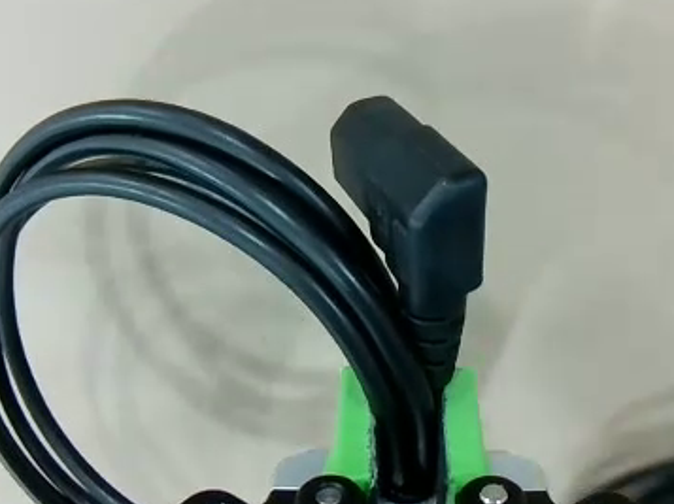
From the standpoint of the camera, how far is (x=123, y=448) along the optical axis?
0.27 m

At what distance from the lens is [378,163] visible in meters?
0.12

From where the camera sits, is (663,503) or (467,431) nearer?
(467,431)

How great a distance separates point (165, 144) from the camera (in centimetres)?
12.8

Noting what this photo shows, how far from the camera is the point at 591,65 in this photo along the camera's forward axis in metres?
0.18

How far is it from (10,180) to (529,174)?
13.8cm

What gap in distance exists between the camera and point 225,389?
242mm

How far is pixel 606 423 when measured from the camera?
0.20 meters

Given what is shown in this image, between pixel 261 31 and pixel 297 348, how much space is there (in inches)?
4.07

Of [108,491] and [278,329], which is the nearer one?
[108,491]

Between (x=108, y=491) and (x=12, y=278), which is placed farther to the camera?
(x=108, y=491)

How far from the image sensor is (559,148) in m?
0.19

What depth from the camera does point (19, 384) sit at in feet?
0.58

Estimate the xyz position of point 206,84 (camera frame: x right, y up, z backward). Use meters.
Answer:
(-0.042, 0.053, -0.210)

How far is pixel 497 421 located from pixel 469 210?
0.411 ft

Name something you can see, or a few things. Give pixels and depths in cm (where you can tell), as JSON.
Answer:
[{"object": "angled black plug", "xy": [416, 197], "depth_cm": 11.1}, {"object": "held cable", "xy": [125, 253]}]

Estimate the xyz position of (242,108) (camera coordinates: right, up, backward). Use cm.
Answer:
(-3.0, 4.5, -20.9)

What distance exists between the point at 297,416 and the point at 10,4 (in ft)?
0.60
